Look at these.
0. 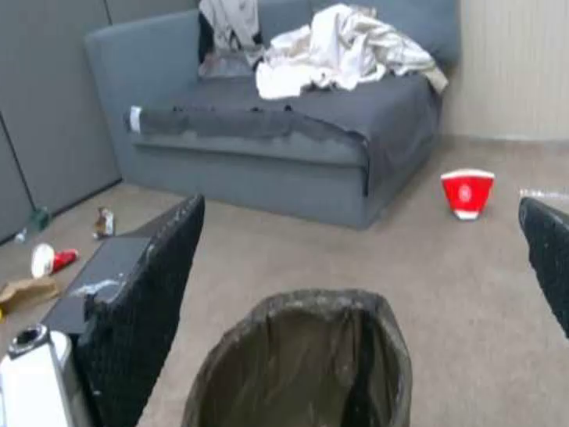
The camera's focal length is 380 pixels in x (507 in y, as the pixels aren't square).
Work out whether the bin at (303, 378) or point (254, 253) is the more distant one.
point (254, 253)

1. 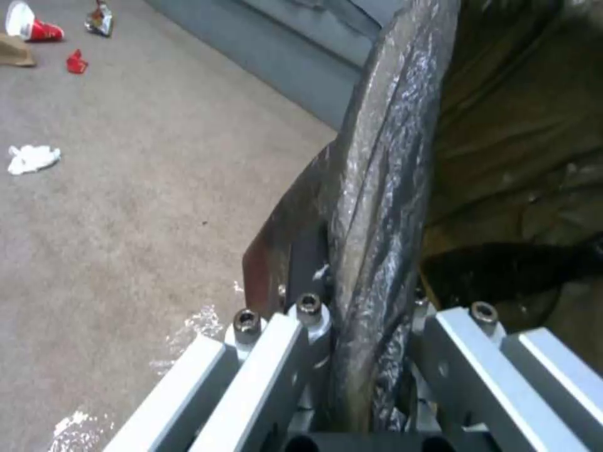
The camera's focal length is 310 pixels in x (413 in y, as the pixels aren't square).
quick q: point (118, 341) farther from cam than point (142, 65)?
nope

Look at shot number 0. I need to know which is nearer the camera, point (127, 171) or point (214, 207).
point (214, 207)

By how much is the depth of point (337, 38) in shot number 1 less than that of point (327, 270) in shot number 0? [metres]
0.23 metres

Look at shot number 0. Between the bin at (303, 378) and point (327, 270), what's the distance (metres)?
0.53 metres

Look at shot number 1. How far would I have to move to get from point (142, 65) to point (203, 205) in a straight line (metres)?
0.62 metres

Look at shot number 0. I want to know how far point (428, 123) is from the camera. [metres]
1.38 metres

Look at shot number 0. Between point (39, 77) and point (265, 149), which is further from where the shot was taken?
point (39, 77)

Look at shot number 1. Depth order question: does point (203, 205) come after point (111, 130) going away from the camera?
nope

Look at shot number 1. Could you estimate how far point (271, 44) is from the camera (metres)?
1.04 metres

